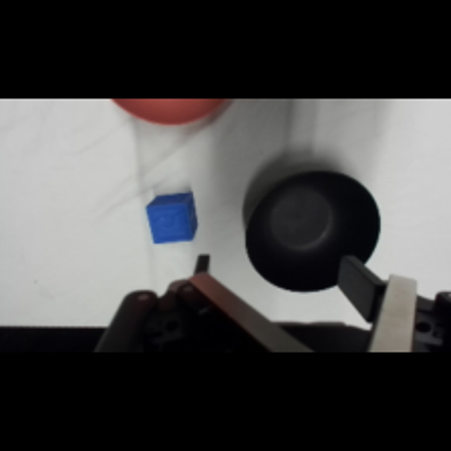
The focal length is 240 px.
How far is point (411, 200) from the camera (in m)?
0.37
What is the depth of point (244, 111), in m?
0.32
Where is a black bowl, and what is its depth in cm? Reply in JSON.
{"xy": [313, 230], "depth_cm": 38.4}
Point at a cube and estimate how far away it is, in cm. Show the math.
Location: (172, 218)
Endpoints: (150, 220), (194, 215)
Span in the image = √((194 − 150)² + (220 − 215)²) = 44 px
Actual span ≈ 6.0 cm
Depth = focal length × actual span / span in the image = 240 × 6.0 / 44 = 32.7 cm
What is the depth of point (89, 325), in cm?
46.3
